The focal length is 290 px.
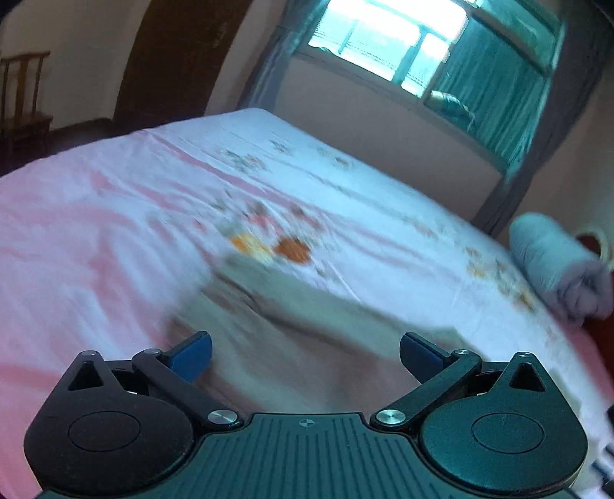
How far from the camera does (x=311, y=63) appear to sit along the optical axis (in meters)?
1.378

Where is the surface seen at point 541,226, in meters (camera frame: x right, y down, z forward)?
(1.116, -0.189, 1.026)

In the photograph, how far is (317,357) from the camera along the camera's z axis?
0.768 feet

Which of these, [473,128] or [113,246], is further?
[473,128]

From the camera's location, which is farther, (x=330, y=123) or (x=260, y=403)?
(x=330, y=123)

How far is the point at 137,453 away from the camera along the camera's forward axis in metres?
0.043

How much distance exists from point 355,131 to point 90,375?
5.669ft

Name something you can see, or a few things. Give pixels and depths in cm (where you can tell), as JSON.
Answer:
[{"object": "bed", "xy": [96, 200], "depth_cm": 28.1}, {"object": "wooden chair", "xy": [23, 100]}]

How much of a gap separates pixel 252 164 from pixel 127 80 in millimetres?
1849

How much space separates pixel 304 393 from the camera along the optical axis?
0.207 m

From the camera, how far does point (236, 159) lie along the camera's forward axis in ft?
1.892

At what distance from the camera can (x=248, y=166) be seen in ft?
1.876

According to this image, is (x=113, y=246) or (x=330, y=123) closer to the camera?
(x=113, y=246)

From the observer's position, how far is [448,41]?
124.6 cm

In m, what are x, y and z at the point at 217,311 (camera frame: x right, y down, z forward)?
(-0.068, 0.034, 0.207)

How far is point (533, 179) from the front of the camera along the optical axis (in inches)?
57.60

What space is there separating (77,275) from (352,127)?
1637 millimetres

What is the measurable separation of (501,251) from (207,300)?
1.414 m
